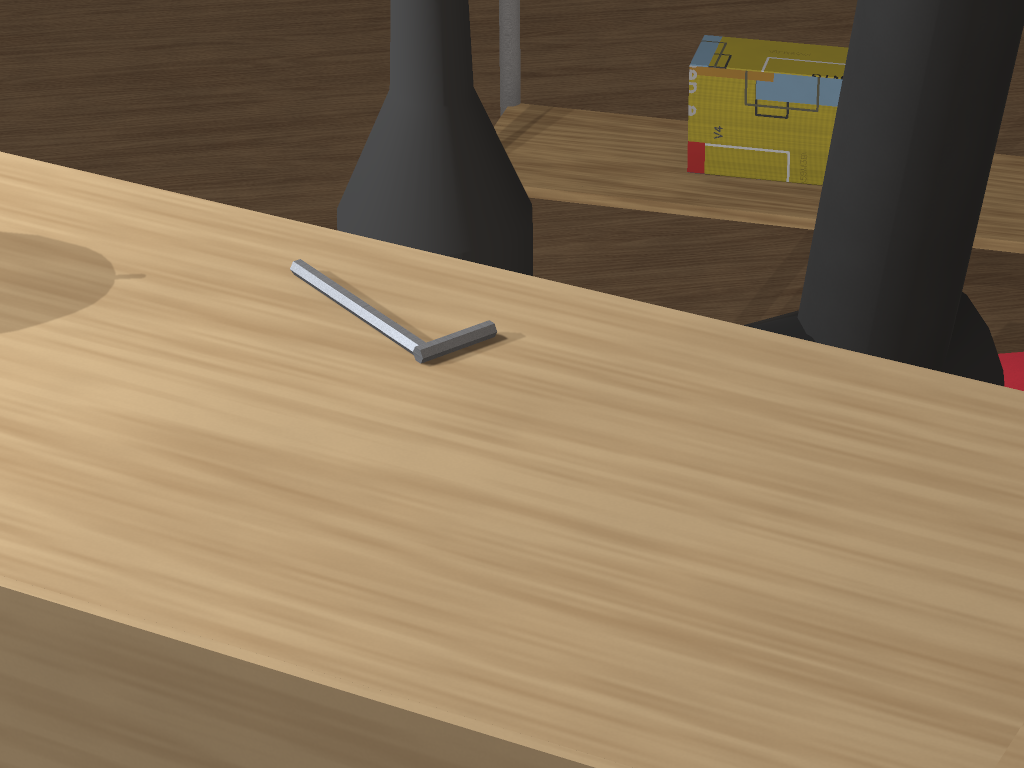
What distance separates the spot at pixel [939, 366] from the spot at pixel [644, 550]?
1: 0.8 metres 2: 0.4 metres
2
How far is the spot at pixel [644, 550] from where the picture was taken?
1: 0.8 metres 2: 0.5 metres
1
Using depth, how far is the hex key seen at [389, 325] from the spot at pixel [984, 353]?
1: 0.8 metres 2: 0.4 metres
2
